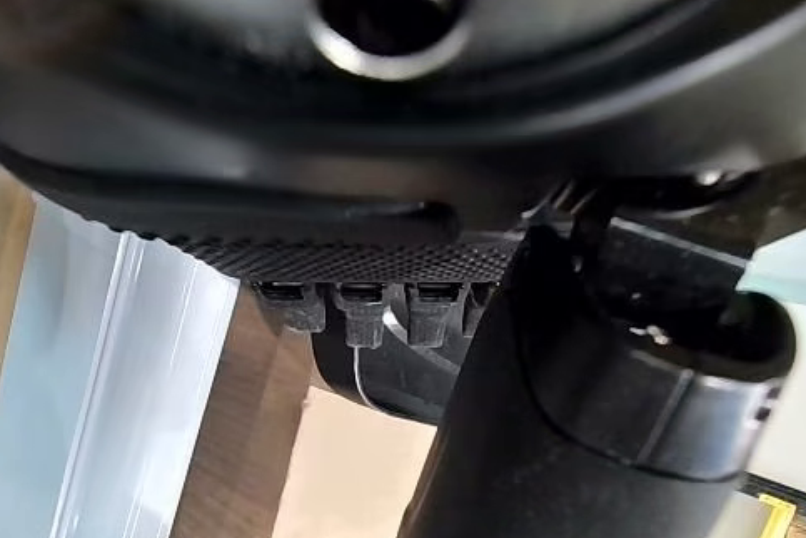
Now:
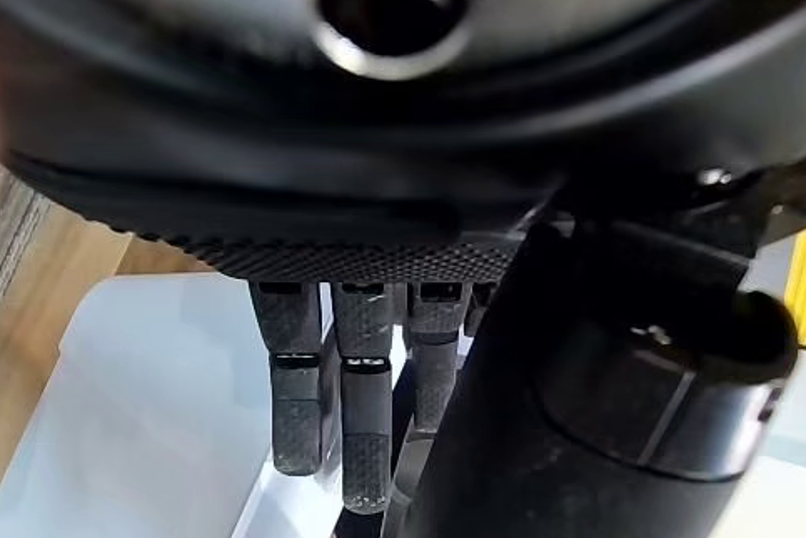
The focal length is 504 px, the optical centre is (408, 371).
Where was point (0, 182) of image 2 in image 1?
out of view
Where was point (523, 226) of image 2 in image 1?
on the gripper
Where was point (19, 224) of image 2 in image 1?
out of view
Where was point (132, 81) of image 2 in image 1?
on the gripper
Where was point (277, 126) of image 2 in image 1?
on the gripper
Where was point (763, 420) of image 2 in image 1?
on the gripper
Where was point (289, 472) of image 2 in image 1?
hidden
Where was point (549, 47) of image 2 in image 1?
on the gripper
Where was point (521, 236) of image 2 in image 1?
on the gripper
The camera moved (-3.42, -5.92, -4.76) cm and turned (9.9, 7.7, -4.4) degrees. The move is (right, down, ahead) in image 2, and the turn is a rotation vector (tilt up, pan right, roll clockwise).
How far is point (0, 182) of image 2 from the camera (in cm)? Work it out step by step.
In image 1: out of view, so can't triangulate
Estimated depth ≈ 43.5 cm
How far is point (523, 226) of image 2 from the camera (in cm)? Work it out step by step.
In image 1: it moves with the camera, so can't triangulate
Estimated depth ≈ 6.2 cm
